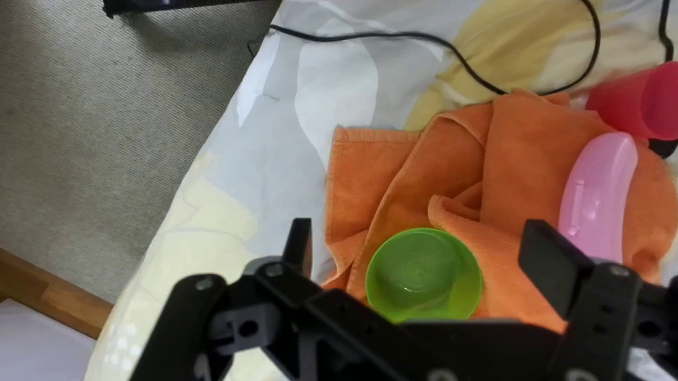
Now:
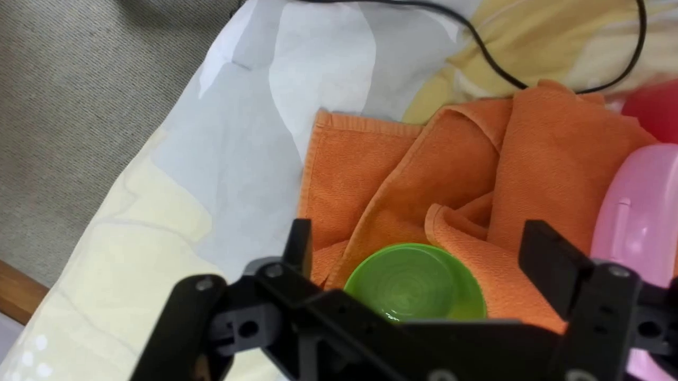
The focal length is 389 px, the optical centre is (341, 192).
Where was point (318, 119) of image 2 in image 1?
[336, 135]
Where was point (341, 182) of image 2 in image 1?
[358, 183]
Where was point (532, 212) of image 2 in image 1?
[513, 196]
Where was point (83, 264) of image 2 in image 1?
[159, 265]
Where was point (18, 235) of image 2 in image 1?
[65, 250]
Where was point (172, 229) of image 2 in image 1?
[227, 232]
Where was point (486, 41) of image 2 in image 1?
[467, 58]
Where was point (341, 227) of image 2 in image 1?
[361, 220]
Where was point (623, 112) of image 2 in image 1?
[586, 105]
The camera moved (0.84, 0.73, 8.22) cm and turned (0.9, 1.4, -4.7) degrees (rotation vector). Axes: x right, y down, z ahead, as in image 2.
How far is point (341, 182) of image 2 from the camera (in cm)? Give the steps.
Match in image 1: (358, 183)
Lens distortion: small
Corrected for the turn = (358, 183) rotated by (-0.9, -1.4, 4.7) degrees = (349, 190)
Parallax in x = 349 − 341 = 8 px, too small to triangulate
Depth by eye ≈ 34.2 cm
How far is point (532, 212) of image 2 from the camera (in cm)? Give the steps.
Match in image 1: (513, 196)
Lens distortion: small
Corrected for the turn = (513, 196) rotated by (-0.9, -1.4, 4.7) degrees = (501, 216)
Parallax in x = 501 − 532 = -31 px
Pixels from centre = 501 − 341 = 160 px
Depth = (focal length × move right − pixels from centre × move ahead) / parallax = (389 × 0.84 − 160 × 8.22) / (-31) = (326.76 − 1315.2) / (-31) = -988.44 / (-31) = 31.9 cm
